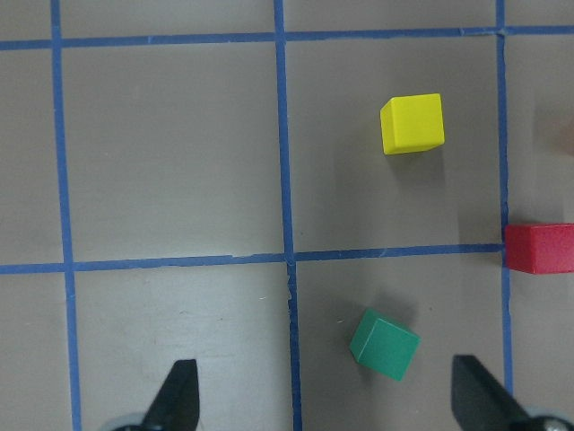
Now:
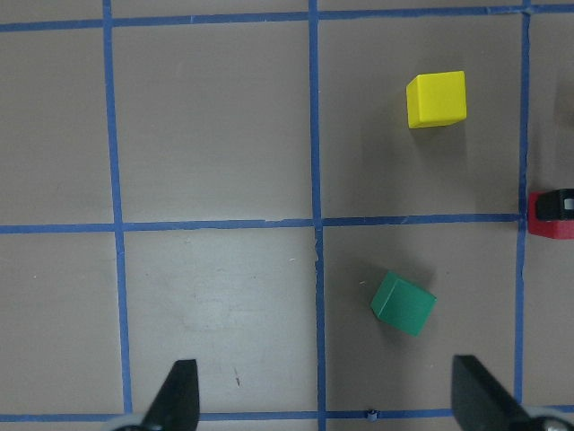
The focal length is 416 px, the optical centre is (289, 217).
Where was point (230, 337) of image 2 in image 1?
hidden
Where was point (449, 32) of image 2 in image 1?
[423, 55]
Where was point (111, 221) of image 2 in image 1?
[60, 260]
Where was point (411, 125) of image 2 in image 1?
[386, 151]
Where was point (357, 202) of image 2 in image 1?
[332, 234]
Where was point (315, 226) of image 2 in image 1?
[287, 261]
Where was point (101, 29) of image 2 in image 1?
[50, 50]
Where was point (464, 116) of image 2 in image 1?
[441, 141]
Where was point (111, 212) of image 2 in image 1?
[60, 250]
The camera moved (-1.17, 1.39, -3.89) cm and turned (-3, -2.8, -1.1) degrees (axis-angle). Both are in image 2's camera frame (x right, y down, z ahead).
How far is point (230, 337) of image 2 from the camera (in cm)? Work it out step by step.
In image 1: hidden, so can't triangulate
Estimated depth ≈ 50.9 cm
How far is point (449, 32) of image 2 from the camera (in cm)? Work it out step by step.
In image 1: (423, 55)
Lens distortion: small
With the camera's turn undone = (423, 55) rotated by (3, 2.8, 1.1) degrees = (453, 29)
Disparity in x = 453 - 449 = 4 px, too small to triangulate
Estimated depth ≈ 47.8 cm
